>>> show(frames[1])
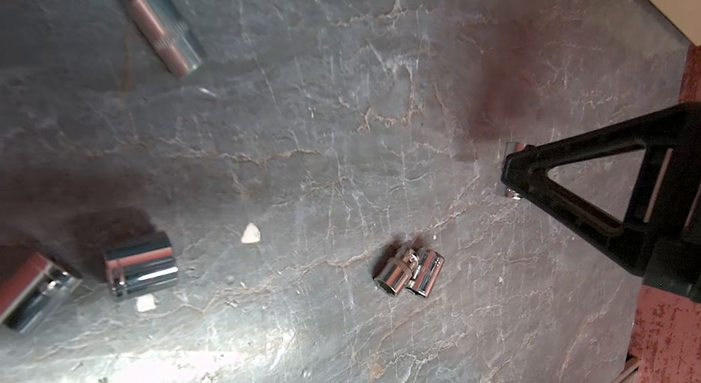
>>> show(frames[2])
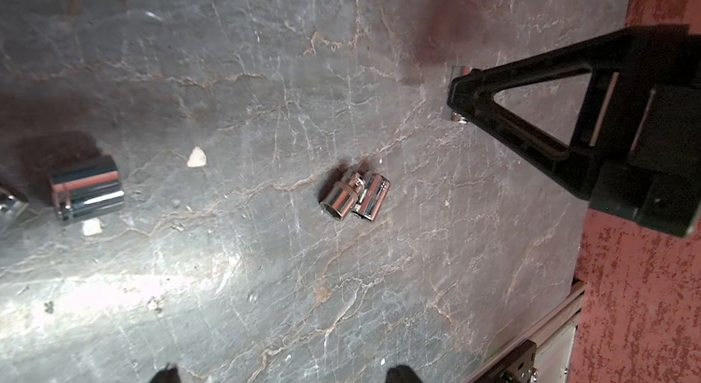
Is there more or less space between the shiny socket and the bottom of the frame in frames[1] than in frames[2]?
less

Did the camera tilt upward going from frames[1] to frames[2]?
no

